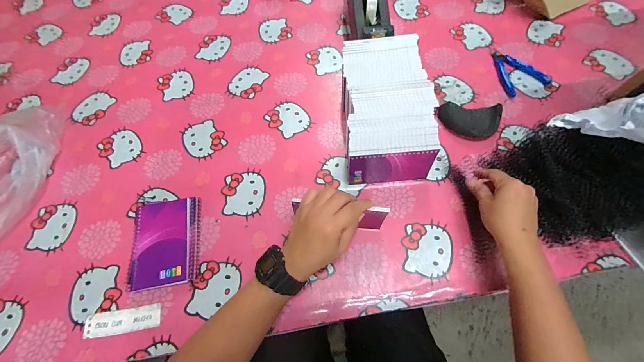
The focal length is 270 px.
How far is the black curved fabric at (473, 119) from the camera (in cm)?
48.8
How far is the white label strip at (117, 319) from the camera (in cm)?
39.2
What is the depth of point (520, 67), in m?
0.544
